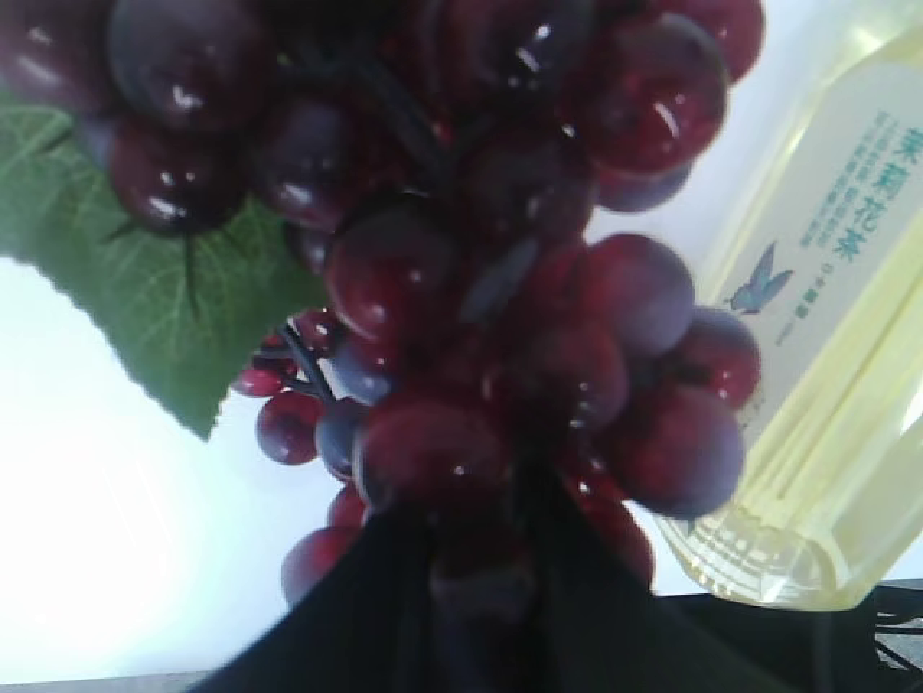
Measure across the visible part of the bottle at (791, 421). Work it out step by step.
Physical size ≈ 12.1 cm
Opposite edges: (791, 136), (791, 608)
Size in the image = 608 - 136 = 472 px
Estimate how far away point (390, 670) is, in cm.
6.4
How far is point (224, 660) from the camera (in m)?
0.271
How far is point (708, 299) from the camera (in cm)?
19.2
